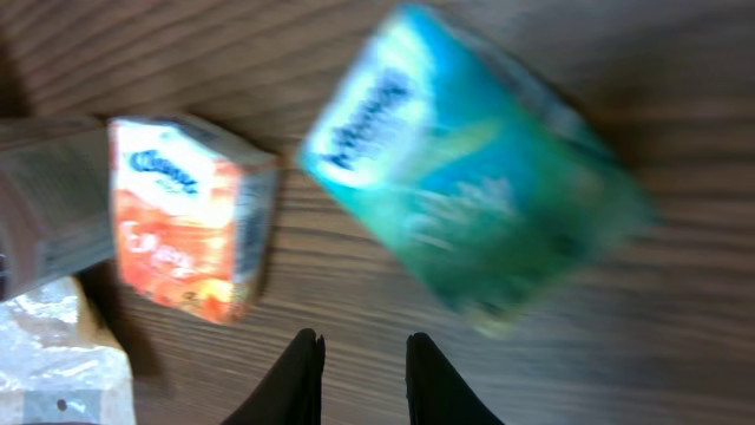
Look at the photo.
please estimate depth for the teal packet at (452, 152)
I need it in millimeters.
I'd say 88 mm.
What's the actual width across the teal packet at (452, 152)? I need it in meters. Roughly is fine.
Looks like 0.07 m.
